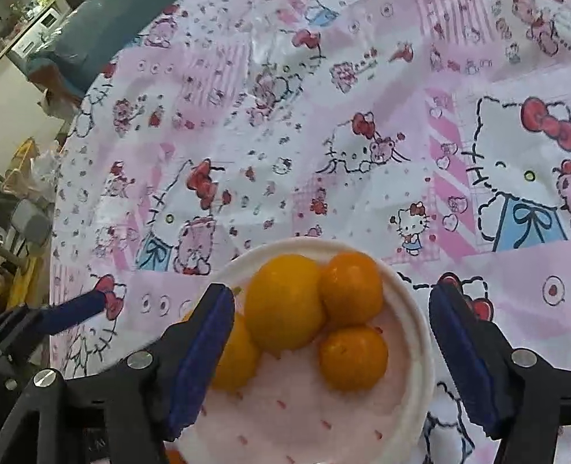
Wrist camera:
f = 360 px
Q: What's the range from the camera to the spot at pixel 363,429? [centimeters] Answer in JSON.
A: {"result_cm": 19.8}
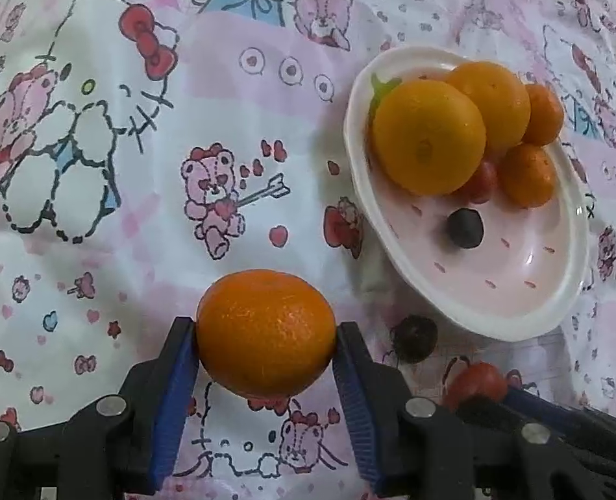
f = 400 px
Q: What's the range from the camera to the spot at pixel 241,3? [centimeters] Answer in JSON.
A: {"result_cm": 20.3}
